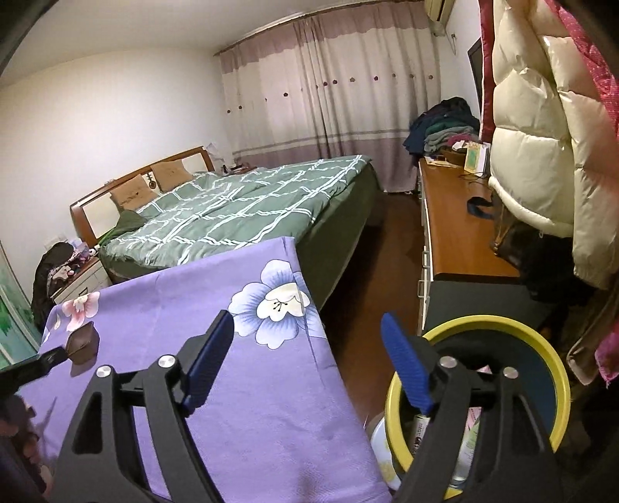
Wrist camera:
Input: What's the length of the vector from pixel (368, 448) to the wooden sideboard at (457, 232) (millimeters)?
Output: Roughly 715 mm in a straight line.
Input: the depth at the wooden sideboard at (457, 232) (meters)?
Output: Close to 0.649 m.
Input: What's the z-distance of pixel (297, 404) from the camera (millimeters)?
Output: Around 162 mm.
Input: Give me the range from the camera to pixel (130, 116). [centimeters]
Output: Pixel (130, 116) sits about 173.7 cm away.
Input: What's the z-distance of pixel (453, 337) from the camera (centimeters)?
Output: About 24.3 cm from the camera.
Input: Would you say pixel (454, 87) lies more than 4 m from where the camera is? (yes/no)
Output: No.
